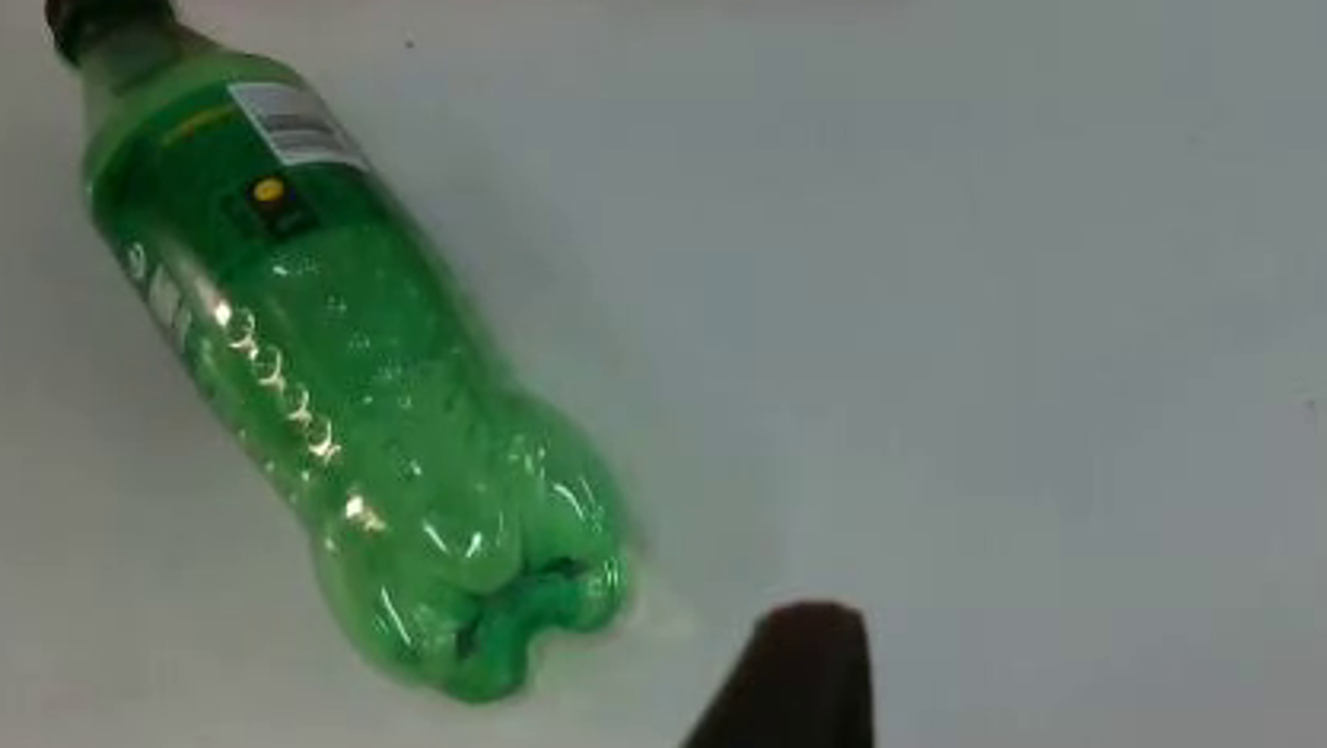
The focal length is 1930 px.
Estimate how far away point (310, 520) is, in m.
0.417
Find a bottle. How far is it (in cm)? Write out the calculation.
Position in the image: (459, 514)
Endpoints: (198, 387), (428, 245)
Apparent size = √((428 - 198)² + (387 - 245)²) = 270 px
True size ≈ 5.8 cm
Depth = focal length · true size / apparent size = 1930 · 5.8 / 270 = 41.5 cm
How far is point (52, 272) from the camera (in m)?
0.510
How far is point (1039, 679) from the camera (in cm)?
41.9
